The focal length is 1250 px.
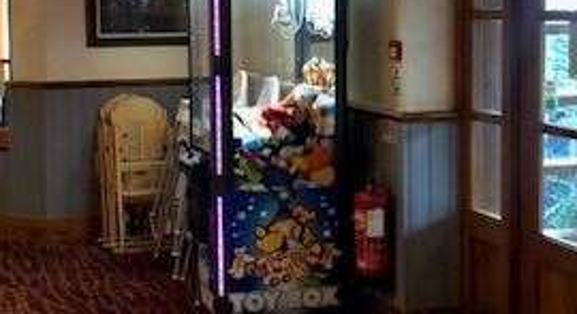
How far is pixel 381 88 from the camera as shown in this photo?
5742 mm

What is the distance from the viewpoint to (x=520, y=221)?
201 inches

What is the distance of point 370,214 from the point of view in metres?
5.61

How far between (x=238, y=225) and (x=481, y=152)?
1142 mm

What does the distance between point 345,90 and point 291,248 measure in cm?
77

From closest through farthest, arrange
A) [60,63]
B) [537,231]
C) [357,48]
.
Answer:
[537,231], [357,48], [60,63]

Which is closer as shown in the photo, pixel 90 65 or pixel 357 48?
pixel 357 48

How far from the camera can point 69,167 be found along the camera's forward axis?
793 cm

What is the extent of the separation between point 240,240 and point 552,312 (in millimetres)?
1491

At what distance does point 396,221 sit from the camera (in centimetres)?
561

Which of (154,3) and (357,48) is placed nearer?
(357,48)

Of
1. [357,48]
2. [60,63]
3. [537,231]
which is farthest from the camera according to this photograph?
[60,63]

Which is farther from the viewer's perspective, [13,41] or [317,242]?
[13,41]

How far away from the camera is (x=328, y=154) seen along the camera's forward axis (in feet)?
19.0

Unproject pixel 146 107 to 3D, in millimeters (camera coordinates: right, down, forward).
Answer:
(-898, -310, 7848)

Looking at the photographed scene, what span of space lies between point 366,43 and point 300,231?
3.06 ft

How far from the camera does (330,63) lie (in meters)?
5.88

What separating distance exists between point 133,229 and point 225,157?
7.55 ft

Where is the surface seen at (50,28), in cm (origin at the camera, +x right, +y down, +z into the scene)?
(-150, -81, 782)

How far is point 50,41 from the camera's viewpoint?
25.7ft

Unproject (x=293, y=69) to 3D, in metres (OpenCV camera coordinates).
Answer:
(0.03, -0.43, 6.18)

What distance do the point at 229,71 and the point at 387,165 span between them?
2.75 ft

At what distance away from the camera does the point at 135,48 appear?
8074 millimetres
